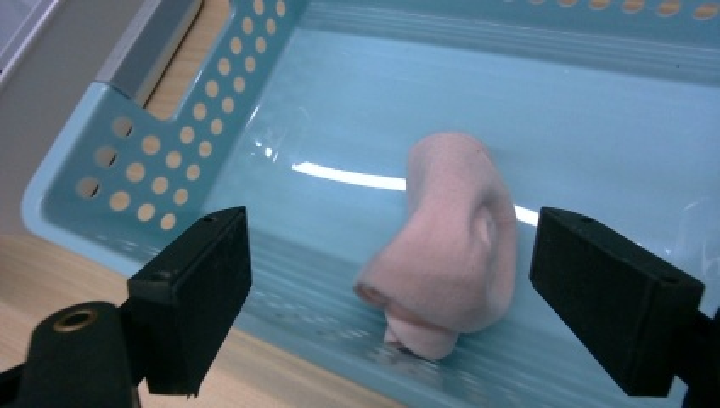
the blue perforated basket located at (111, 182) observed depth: 16.5 cm
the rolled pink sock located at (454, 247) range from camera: 12.7 cm
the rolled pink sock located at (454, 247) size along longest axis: 8.7 cm
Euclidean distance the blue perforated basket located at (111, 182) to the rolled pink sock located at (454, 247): 15.1 cm
